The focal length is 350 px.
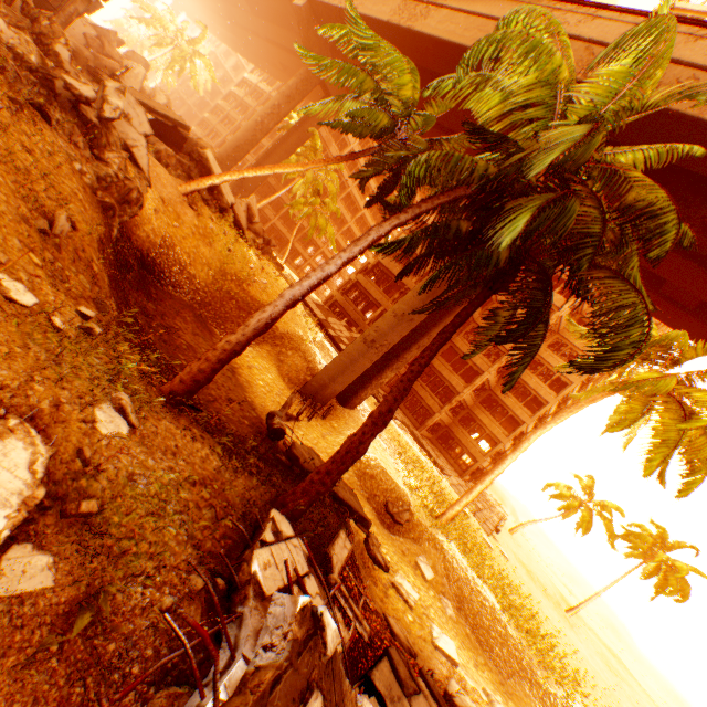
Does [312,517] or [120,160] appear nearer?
[312,517]

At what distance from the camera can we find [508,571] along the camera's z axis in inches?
873

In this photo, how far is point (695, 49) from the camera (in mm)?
12148

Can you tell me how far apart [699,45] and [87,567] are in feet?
68.6

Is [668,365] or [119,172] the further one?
[668,365]

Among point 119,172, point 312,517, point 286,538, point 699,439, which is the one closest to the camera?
point 286,538

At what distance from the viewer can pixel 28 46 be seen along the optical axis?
28.5ft

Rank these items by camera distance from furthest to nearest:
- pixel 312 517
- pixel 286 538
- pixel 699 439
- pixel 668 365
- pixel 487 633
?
pixel 668 365 → pixel 699 439 → pixel 487 633 → pixel 312 517 → pixel 286 538

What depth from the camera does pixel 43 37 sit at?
9469 mm

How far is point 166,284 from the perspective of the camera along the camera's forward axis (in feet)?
42.7

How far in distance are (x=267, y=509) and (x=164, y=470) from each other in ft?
7.89

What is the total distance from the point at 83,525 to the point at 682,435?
19.3 meters

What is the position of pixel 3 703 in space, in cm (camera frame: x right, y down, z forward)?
(-220, 220, 222)

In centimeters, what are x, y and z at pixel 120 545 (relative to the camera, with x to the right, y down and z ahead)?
(-223, 184, 339)

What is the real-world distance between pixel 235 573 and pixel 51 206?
718 centimetres

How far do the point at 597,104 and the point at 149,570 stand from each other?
34.5ft

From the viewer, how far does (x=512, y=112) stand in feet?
29.0

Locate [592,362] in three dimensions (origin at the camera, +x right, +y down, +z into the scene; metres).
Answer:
(4.00, 0.16, 5.91)

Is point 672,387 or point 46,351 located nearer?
point 46,351

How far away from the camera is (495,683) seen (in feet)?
39.7

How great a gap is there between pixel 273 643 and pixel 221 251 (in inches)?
665

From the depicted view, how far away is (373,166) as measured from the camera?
40.2 feet

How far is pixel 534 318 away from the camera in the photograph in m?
7.19
